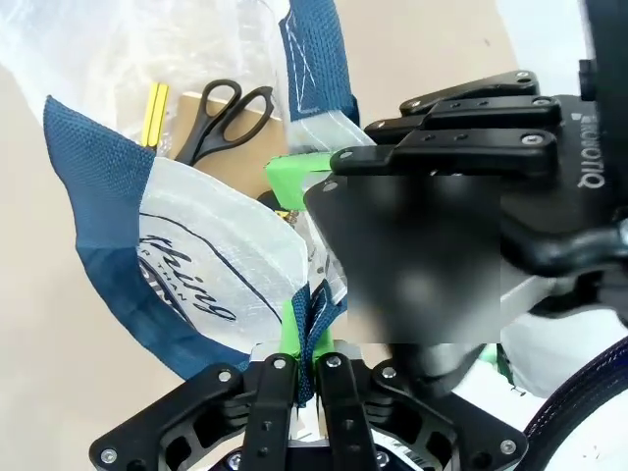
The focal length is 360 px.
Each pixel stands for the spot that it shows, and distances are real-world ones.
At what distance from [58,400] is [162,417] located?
41.0cm

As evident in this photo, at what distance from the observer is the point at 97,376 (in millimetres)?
352

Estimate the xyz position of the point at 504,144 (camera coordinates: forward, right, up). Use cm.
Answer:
(7.3, 4.5, 2.2)

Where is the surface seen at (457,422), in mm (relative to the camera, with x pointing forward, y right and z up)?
(80, 38, -48)

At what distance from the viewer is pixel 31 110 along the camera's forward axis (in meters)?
0.286

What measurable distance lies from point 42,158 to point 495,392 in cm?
82.7

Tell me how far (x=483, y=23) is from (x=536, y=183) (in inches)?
22.94

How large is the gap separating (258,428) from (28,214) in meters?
0.382

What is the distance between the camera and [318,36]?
0.112 meters

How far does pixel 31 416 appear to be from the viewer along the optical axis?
321mm

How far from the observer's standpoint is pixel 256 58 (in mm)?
365

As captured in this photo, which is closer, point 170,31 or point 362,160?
point 362,160

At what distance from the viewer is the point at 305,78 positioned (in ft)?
0.394

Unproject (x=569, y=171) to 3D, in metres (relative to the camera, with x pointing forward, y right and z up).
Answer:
(0.065, 0.058, 0.016)

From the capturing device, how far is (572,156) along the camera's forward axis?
0.067m

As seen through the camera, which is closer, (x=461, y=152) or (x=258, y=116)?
(x=461, y=152)

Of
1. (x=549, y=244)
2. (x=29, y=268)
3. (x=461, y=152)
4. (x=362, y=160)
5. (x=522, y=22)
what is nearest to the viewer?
(x=549, y=244)

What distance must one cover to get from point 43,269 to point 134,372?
0.162 m

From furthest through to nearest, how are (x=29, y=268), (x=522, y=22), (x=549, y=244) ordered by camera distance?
(x=522, y=22) → (x=29, y=268) → (x=549, y=244)

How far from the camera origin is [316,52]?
11.5 cm

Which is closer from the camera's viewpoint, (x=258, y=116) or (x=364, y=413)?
(x=364, y=413)

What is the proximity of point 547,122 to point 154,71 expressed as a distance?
37.7 cm

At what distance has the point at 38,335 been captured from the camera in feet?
1.053
